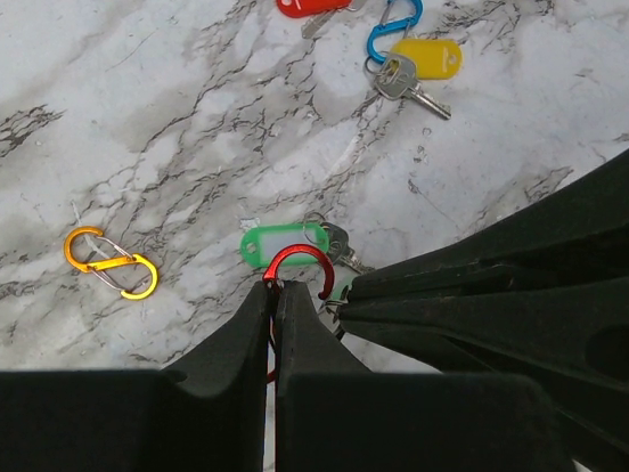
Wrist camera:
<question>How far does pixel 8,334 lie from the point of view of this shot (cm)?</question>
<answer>~21.6 cm.</answer>
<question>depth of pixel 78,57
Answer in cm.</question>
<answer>~23.6 cm.</answer>
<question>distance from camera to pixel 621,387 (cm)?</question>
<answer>~6.2 cm.</answer>
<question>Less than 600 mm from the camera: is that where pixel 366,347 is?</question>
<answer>Yep.</answer>
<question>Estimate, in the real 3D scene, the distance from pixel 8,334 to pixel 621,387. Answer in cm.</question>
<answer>~25.0 cm.</answer>
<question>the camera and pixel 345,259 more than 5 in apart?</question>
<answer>Yep.</answer>
